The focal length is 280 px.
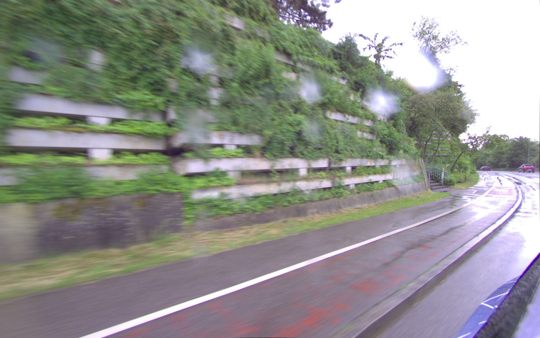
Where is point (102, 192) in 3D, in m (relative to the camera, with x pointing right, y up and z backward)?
(-2.62, -0.41, -4.48)

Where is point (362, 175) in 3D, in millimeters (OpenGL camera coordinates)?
(3421, -327, -9941)

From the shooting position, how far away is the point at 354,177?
31.3 feet

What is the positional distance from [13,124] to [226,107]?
4103 millimetres

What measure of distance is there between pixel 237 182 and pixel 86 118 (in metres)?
3.12

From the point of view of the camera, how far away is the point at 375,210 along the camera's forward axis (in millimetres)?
8636

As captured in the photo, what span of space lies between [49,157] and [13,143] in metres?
0.49

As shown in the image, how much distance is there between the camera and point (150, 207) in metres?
4.81

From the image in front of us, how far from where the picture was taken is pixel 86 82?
518 centimetres

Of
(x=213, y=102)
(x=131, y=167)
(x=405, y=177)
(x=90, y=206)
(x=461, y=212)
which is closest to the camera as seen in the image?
(x=90, y=206)

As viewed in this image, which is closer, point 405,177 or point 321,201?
point 321,201

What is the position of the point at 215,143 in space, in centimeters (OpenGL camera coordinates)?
(-113, 48, -621)

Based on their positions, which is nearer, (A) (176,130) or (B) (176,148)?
(A) (176,130)

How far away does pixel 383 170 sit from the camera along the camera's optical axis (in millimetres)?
11306

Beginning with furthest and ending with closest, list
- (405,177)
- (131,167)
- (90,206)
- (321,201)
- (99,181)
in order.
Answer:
(405,177), (321,201), (131,167), (99,181), (90,206)

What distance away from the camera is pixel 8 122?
14.2 ft

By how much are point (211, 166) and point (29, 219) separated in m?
3.01

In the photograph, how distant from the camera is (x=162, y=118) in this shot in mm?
6024

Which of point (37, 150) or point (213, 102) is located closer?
point (37, 150)

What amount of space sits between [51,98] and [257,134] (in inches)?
160

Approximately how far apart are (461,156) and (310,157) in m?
30.1

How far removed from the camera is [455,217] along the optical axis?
7.82m

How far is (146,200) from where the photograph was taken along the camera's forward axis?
479cm
